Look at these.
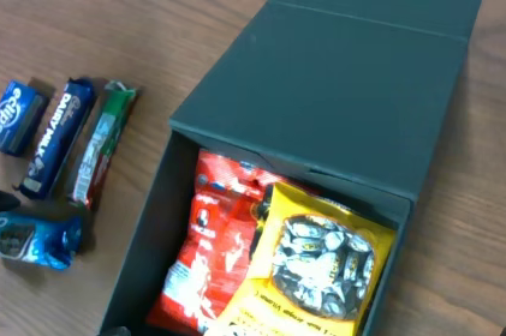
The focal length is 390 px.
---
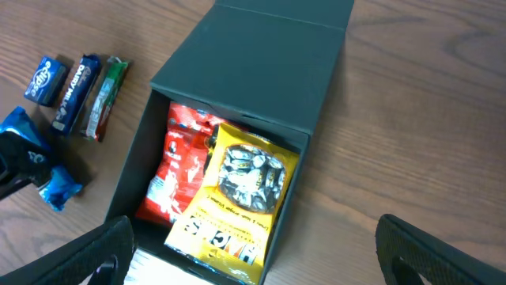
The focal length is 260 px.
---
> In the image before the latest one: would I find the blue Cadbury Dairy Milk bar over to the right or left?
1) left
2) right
1) left
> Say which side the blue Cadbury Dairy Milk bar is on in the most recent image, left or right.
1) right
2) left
2) left
